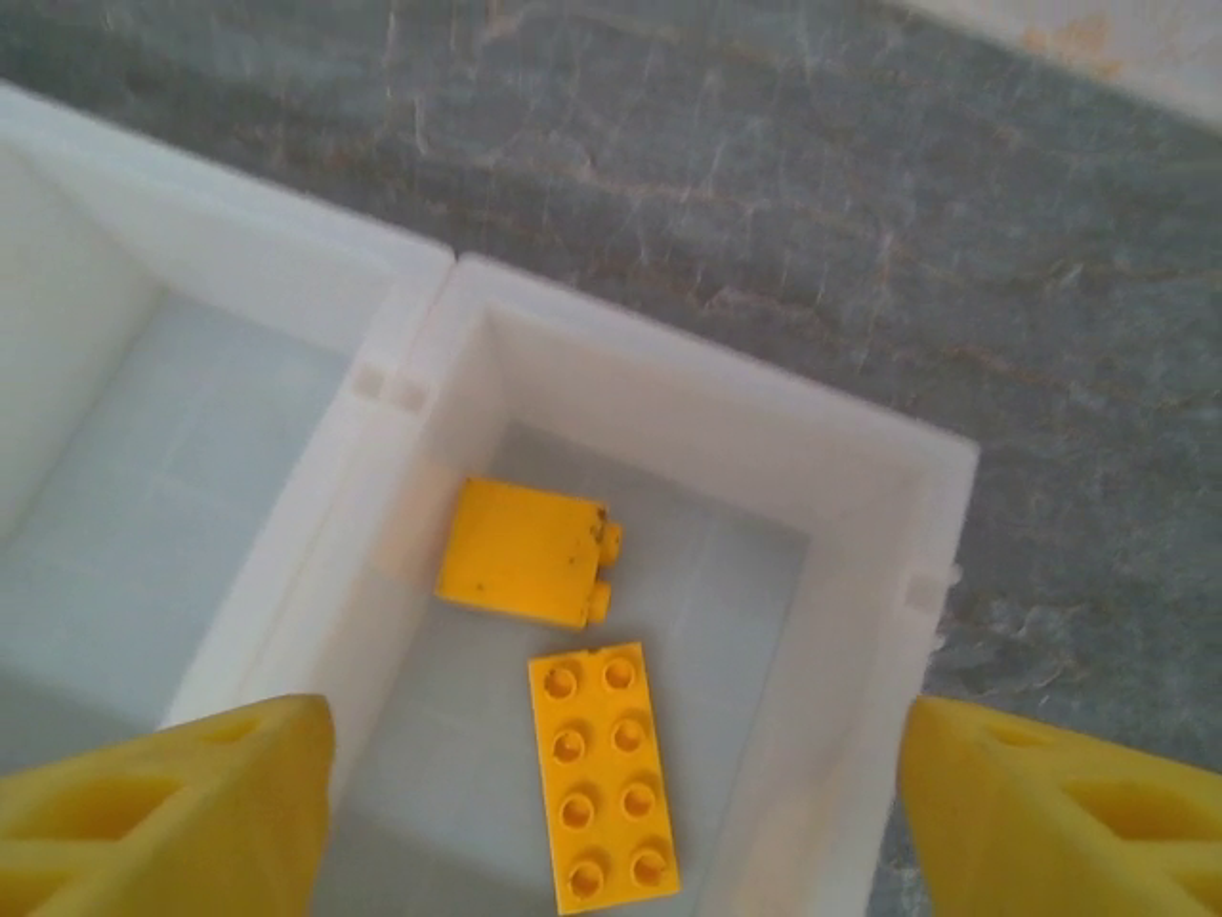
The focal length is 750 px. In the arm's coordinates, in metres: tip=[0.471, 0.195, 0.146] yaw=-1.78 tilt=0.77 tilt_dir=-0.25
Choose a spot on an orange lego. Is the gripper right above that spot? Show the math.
Orange lego: pixel (600, 763)
Spot straight below the gripper: (605, 715)
Error right in the picture ≈ 0.000 m
Error up in the picture ≈ -0.012 m
Picture right, in the arm's axes = (cos(yaw), sin(yaw)) = (cos(-1.78), sin(-1.78)) = (-0.208, -0.978)
Picture up, in the arm's axes = (-sin(yaw), cos(yaw)) = (0.978, -0.208)
Move = error right × picture right + error up × picture up = 0.000 × (-0.208, -0.978) + (-0.012) × (0.978, -0.208) = (-0.012, 0.002) m
New position = tip + move = (0.471, 0.195) + (-0.012, 0.002) = (0.459, 0.197) m
Length of the move = √((-0.012)² + 0.002²) = 0.012 m
Lined up (within 0.02 m)? 0.012 < 0.02, so yes
